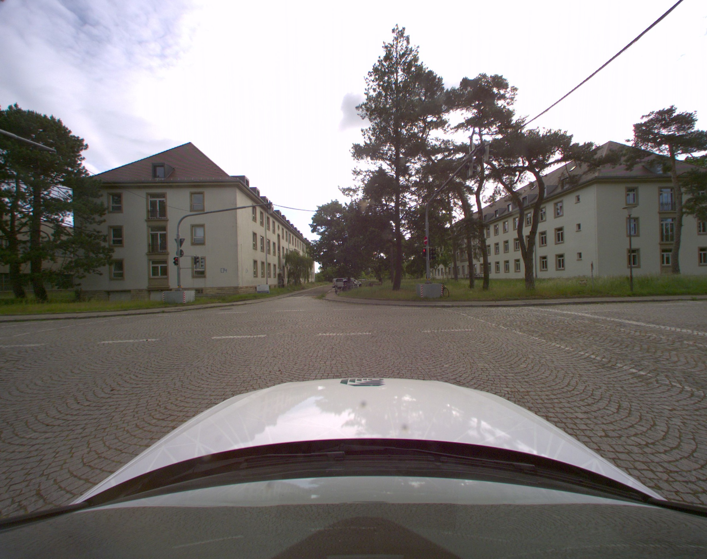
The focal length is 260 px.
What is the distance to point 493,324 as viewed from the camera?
8.42 meters

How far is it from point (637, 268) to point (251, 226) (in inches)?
1774

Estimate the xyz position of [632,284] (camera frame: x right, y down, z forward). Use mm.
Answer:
(18642, 419, 18002)

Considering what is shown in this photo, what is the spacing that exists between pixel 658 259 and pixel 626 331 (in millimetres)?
35575

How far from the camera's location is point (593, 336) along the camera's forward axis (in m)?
6.61

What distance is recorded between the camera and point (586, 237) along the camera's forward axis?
1231 inches

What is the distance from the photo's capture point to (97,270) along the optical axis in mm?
27546

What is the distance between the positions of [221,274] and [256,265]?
6.23 metres

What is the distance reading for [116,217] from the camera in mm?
27681

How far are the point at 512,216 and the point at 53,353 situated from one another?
173ft

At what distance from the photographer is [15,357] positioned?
5963 millimetres

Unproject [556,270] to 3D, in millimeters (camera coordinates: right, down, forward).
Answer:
(26924, -939, 35884)

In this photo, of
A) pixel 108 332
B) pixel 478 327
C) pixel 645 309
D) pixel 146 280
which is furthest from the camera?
pixel 146 280

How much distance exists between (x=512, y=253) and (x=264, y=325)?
4724 cm

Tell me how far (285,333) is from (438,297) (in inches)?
471

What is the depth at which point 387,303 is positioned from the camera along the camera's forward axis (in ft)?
54.1

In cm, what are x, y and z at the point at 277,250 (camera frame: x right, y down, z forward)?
(-1355, -457, 4415)

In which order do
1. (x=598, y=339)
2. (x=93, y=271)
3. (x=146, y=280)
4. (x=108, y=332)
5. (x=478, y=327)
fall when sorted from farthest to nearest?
(x=146, y=280)
(x=93, y=271)
(x=108, y=332)
(x=478, y=327)
(x=598, y=339)

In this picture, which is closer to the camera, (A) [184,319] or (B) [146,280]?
(A) [184,319]

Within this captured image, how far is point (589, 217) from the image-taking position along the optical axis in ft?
102

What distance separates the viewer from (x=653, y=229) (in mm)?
30017

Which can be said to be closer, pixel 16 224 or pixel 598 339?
pixel 598 339
